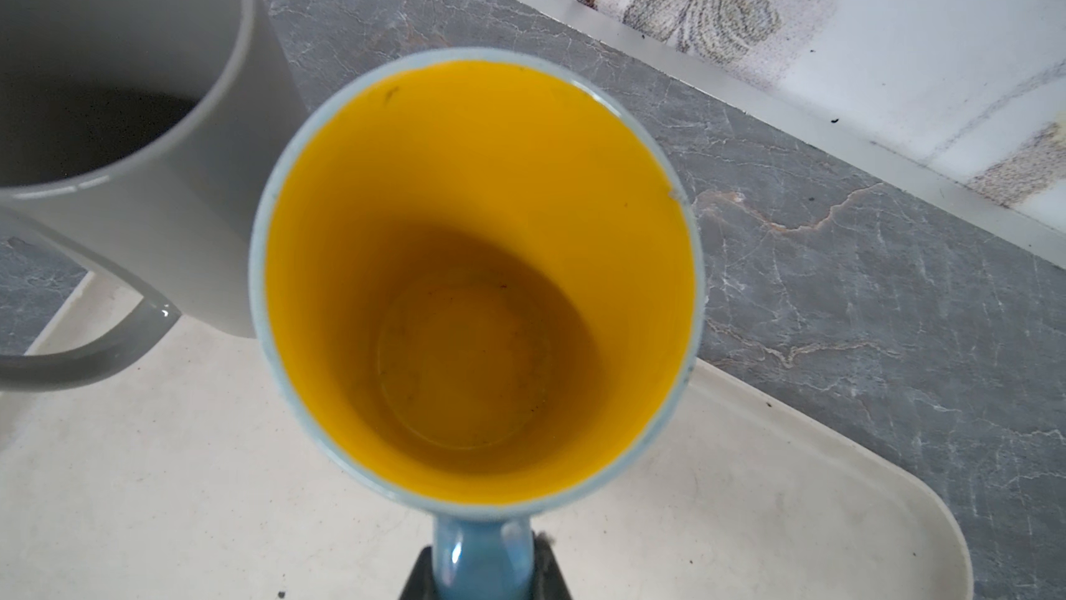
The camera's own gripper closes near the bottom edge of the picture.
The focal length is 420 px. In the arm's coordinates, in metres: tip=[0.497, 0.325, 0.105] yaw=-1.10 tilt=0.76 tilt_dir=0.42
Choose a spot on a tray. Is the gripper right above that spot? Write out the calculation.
Tray: pixel (134, 556)
Where the gripper would land: (479, 571)
Gap right in the picture ~ -0.128 m
Gap up in the picture ~ -0.009 m (measured in the arm's xy plane; from this camera angle, the point appears above the landing spot)
Picture right, in the arm's axes = (cos(yaw), sin(yaw)) = (cos(-1.10), sin(-1.10)) = (0.454, -0.891)
Picture up, in the arm's axes = (-sin(yaw), cos(yaw)) = (0.891, 0.454)
Move = gap right * picture right + gap up * picture up = -0.128 * (0.454, -0.891) + (-0.009) * (0.891, 0.454) = (-0.066, 0.110) m
Goal = tip + move = (0.497, 0.325) + (-0.066, 0.110) = (0.431, 0.435) m
Distance to move = sqrt((-0.066)**2 + 0.110**2) = 0.128 m
Lined up (within 0.02 m)? 0.128 >= 0.02, so no
